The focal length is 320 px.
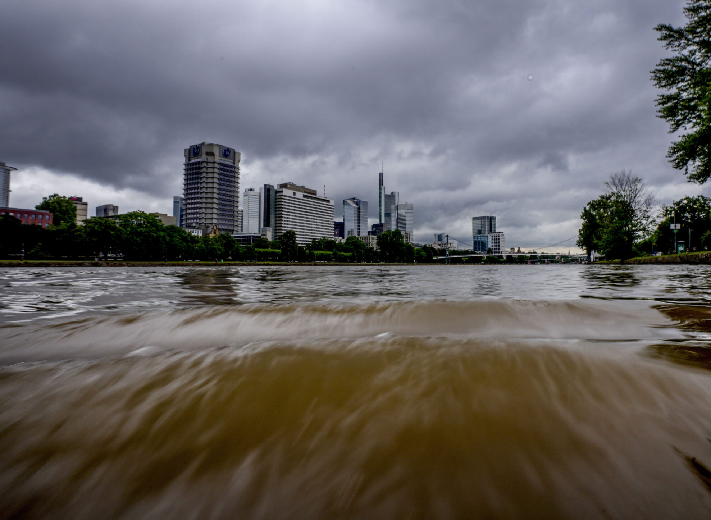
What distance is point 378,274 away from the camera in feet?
72.8

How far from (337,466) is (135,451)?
895mm

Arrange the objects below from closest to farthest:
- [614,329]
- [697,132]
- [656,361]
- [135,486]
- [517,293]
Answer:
[135,486] → [656,361] → [614,329] → [517,293] → [697,132]

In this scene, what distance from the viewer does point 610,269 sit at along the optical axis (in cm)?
2487

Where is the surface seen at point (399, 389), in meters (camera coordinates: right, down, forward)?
(0.24, 0.71, 1.75)

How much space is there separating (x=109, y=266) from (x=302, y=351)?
47903 mm

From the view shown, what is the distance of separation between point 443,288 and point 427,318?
5.22m

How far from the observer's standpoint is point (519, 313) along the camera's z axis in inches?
173

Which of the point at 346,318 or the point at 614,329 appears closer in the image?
the point at 614,329

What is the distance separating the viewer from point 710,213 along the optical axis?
4948 centimetres

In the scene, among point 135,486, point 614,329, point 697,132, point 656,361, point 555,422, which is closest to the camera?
point 135,486

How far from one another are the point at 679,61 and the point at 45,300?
2821cm

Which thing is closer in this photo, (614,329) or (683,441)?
(683,441)

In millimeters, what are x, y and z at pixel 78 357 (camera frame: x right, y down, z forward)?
(-2415, 860, 2856)

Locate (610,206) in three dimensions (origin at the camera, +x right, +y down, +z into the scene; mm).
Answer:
(39589, -8303, 49833)

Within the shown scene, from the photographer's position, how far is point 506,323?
3.90 metres

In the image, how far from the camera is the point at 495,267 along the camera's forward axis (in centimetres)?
5806

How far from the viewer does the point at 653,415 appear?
144 centimetres

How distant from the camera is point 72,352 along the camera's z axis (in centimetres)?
309

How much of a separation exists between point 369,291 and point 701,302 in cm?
626

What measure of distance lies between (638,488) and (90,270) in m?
35.1

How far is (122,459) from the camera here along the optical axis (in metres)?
1.35
